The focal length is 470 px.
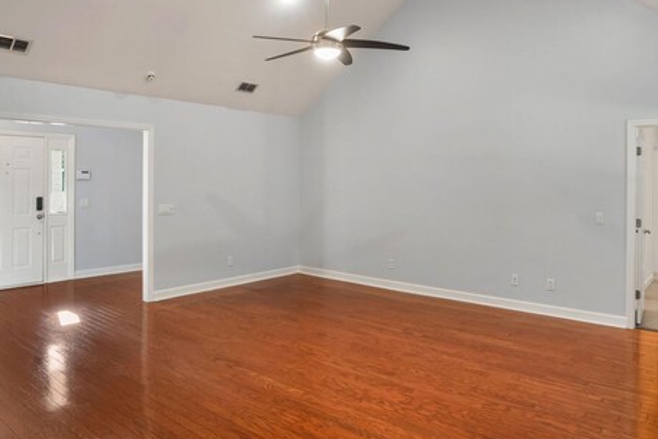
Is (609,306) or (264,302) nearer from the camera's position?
(609,306)

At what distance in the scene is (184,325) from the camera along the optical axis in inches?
201

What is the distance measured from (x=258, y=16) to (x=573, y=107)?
3.66 metres

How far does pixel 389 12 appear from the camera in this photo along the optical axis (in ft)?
21.0

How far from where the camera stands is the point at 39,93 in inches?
198

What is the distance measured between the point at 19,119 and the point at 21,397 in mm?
2956

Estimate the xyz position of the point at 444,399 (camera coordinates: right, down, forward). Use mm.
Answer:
(804, 1244, 3313)

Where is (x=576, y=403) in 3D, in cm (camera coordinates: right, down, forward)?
(168, 124, 321)

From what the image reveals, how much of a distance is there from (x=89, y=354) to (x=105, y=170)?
14.3 feet

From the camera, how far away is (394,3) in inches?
248

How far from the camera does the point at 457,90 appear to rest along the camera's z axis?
19.3 feet

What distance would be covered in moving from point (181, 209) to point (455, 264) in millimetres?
3667

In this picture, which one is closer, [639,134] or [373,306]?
[639,134]

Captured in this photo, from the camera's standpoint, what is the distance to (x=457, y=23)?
5.84 metres

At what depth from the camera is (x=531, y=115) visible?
5.30 metres

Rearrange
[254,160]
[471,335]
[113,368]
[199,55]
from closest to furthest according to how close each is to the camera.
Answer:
1. [113,368]
2. [471,335]
3. [199,55]
4. [254,160]

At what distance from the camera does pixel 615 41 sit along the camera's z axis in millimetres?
4682

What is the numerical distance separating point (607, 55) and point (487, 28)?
1.42 meters

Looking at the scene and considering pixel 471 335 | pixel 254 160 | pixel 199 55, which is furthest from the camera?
pixel 254 160

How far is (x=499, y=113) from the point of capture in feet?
18.2

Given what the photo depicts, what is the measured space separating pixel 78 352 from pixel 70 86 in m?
2.89

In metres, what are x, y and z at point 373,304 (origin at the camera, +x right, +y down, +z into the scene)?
(0.56, 1.06, 5.91)
